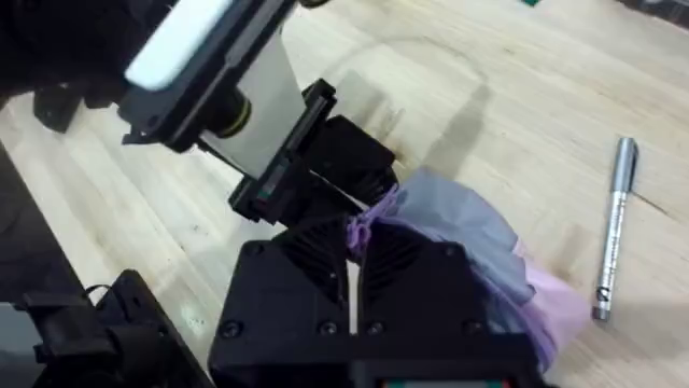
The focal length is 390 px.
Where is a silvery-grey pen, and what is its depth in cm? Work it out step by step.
Pixel: (614, 225)
Opposite edges: (600, 320), (629, 137)
Apparent span = √((629 − 600)² + (320 − 137)²) = 185 px
Real span ≈ 14.2 cm
Depth = focal length × real span ÷ apparent span = 390 × 14.2 ÷ 185 = 29.9 cm
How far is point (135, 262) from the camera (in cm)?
47.3
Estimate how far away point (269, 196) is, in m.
0.245
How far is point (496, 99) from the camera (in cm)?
36.4
